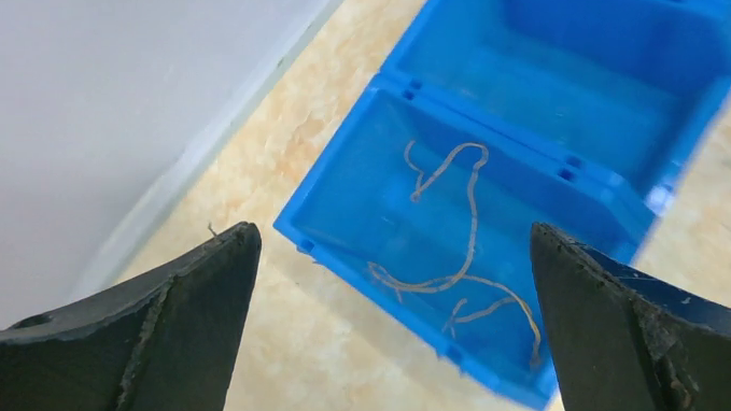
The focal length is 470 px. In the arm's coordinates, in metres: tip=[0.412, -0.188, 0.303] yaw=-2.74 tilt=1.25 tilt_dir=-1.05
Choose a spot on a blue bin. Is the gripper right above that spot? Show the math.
Blue bin: at (355, 221)
Spot straight below the gripper: (507, 307)
Offset right in the image ≈ -0.135 m
Offset up in the image ≈ 0.082 m
Image right, in the arm's axes = (cos(yaw), sin(yaw)) = (cos(-2.74), sin(-2.74)) = (-0.920, -0.391)
Image up, in the arm's axes = (-sin(yaw), cos(yaw)) = (0.391, -0.920)
Move = offset right · image right + offset up · image up = -0.135 · (-0.920, -0.391) + 0.082 · (0.391, -0.920) = (0.156, -0.023) m
New position = tip + move = (0.412, -0.188) + (0.156, -0.023) = (0.568, -0.211) m
Length of the move = √(0.156² + (-0.023)²) = 0.158 m
Lined up (within 0.02 m)? 0.158 ≥ 0.02, so no
